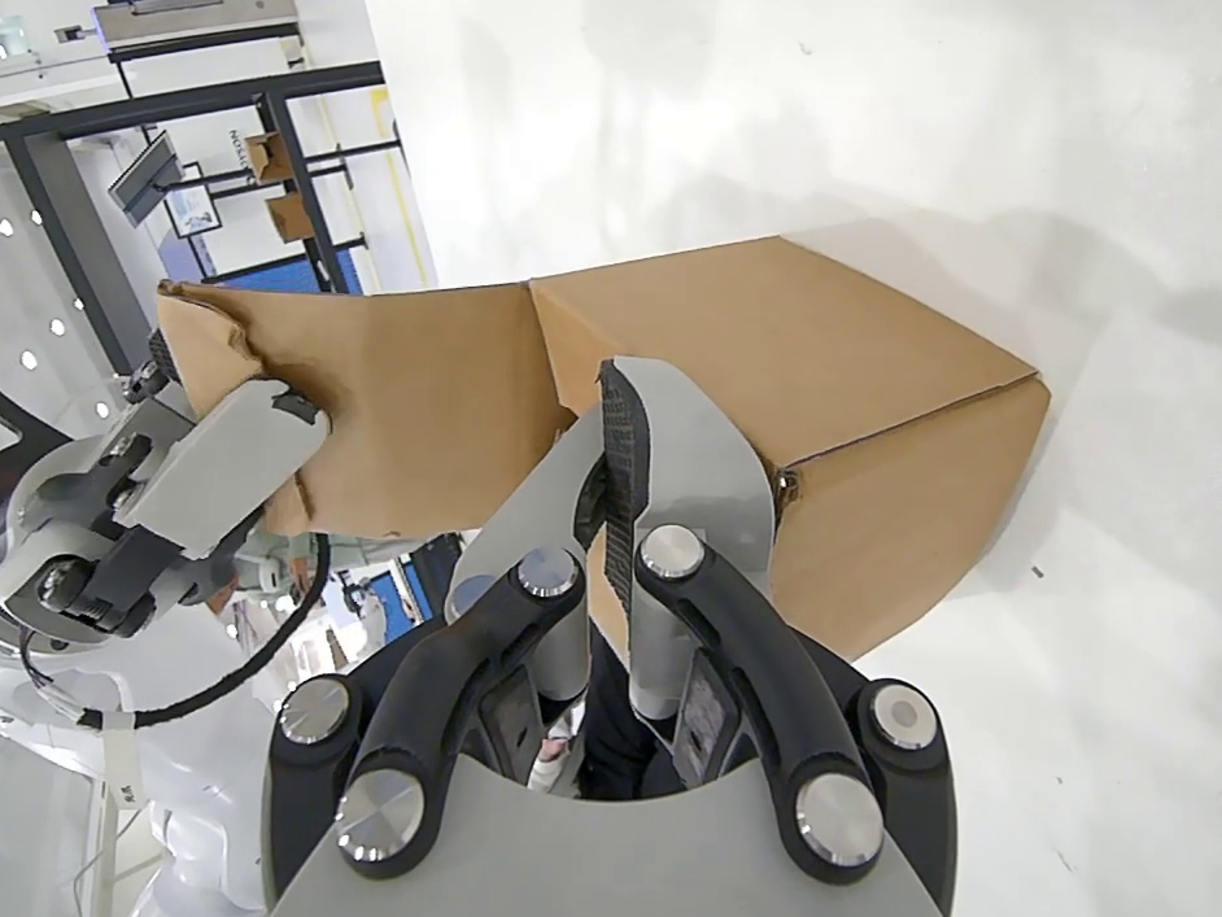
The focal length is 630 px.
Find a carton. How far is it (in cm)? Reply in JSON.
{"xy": [891, 428], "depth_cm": 10.4}
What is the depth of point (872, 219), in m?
0.150
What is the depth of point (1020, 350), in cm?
12.9
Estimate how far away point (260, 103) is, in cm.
112.3
